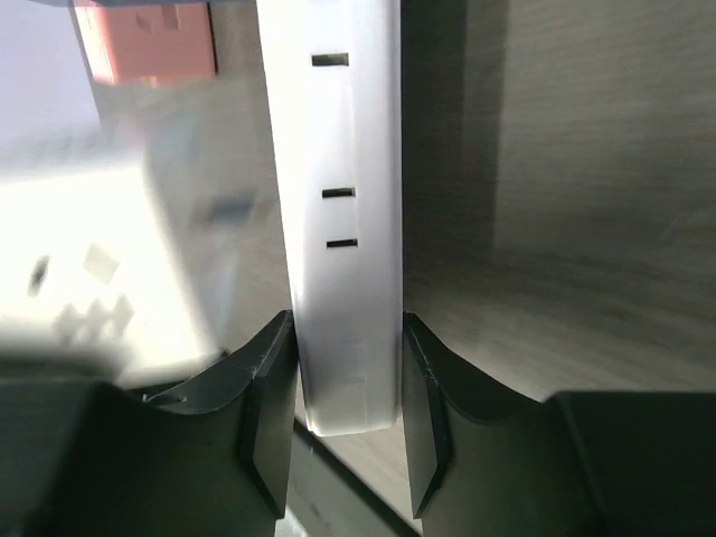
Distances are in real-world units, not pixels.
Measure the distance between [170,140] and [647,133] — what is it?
0.372 metres

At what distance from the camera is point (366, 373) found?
4.92 inches

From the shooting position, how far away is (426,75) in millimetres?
136

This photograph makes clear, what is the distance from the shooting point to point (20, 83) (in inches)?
24.04

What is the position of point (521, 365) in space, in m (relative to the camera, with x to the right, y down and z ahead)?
(0.052, 0.031, 0.139)

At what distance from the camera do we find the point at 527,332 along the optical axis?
13.3 centimetres

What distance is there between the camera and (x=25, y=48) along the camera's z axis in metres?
0.604

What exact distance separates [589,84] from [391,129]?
0.046 m

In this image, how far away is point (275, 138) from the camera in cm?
10.4

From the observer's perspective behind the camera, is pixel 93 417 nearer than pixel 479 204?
Yes

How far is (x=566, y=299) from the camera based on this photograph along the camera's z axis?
0.119m

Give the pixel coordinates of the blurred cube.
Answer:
[101, 269]

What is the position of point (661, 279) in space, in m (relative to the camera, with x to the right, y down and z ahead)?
(0.069, 0.003, 0.099)

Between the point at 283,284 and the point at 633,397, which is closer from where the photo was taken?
the point at 633,397

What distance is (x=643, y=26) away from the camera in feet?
0.289

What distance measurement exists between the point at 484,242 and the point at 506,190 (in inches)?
0.72

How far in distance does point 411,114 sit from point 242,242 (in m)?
0.193

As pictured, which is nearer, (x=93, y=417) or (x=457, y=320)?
(x=93, y=417)
